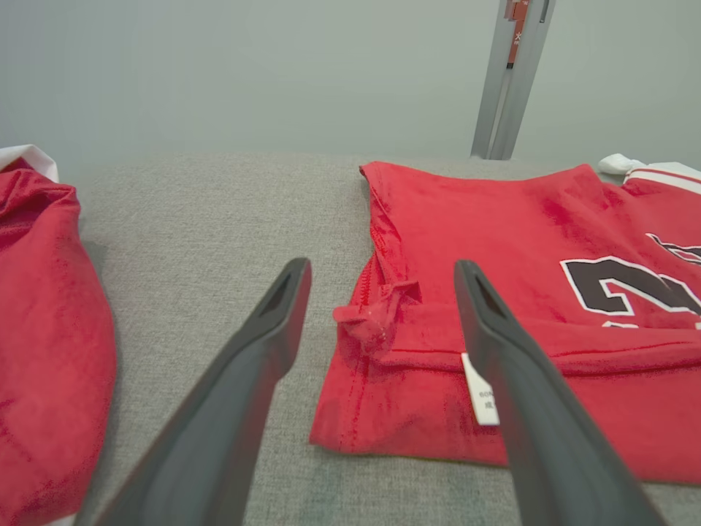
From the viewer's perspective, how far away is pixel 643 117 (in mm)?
578

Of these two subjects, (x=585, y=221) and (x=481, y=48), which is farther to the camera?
(x=481, y=48)

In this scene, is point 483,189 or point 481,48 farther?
point 481,48

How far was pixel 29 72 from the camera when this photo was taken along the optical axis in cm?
63.7

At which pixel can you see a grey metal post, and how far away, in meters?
[510,80], 0.573 meters

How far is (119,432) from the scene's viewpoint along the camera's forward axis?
0.15m

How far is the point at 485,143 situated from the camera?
0.65m

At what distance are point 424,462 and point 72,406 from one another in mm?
140

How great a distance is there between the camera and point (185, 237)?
0.835 feet

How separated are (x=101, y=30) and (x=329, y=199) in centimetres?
59.8

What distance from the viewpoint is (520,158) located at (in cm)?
65.3

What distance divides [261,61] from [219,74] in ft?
0.27

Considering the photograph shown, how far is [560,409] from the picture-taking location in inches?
2.33

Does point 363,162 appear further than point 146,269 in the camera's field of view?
Yes

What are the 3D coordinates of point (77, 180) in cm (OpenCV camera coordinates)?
(-26.1, -7.9, 34.8)

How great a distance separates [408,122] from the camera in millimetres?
639

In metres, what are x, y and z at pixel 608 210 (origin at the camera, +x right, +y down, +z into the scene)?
(0.200, -0.041, 0.262)

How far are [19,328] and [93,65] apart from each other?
2.209 feet
